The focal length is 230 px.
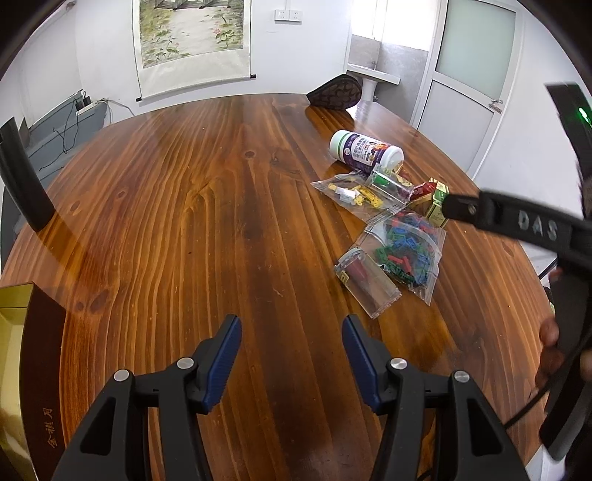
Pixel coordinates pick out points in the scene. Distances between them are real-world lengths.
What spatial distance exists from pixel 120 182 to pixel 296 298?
0.33 metres

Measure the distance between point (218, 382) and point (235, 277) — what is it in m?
0.12

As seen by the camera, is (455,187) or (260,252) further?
(455,187)

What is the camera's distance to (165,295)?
6.84 inches

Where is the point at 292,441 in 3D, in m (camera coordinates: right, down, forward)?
(0.001, 0.122, 0.117)

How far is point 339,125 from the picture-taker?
1.367 feet

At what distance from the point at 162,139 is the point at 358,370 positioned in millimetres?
489

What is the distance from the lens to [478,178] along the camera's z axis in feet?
3.76

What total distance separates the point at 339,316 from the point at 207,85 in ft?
5.17

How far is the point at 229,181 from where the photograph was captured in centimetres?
26.9

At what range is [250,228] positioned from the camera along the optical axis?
0.22 metres

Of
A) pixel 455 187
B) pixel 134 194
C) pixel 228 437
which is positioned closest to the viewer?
pixel 228 437

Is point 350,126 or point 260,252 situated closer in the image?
point 260,252

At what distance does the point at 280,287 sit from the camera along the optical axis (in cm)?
18.7

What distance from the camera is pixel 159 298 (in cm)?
17.2

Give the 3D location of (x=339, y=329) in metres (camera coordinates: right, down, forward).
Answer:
(0.037, 0.054, 0.168)

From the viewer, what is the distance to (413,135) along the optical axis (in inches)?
17.80
